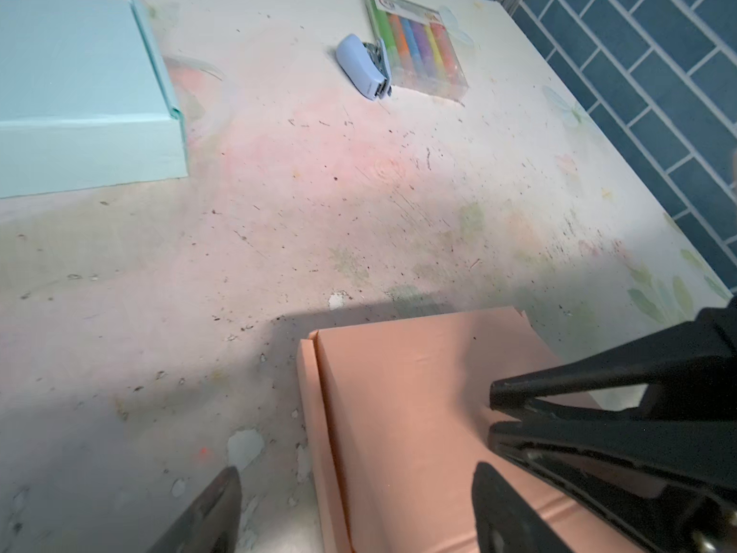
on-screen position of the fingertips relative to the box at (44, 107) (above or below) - below
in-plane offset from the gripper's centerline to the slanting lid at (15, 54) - left by 0.179 m, up by 0.118 m
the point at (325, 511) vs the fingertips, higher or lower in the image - lower
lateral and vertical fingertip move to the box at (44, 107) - left by 0.158 m, up by 0.094 m
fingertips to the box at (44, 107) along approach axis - 0.130 m
